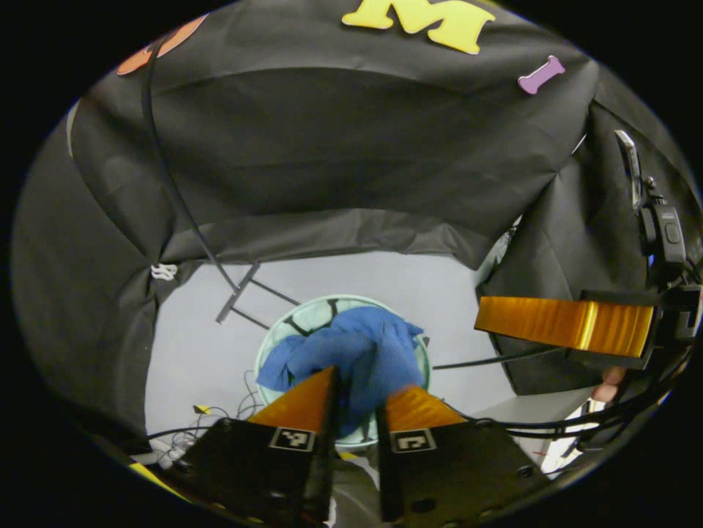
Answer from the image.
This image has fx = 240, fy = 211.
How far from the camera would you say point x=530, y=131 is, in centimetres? 41.5cm.
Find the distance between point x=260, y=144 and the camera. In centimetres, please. 50.3cm.
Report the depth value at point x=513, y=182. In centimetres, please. 63.3cm.
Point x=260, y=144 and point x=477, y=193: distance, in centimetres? 70.7cm.
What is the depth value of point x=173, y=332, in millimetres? 752mm.
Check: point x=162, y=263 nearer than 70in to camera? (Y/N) Y.
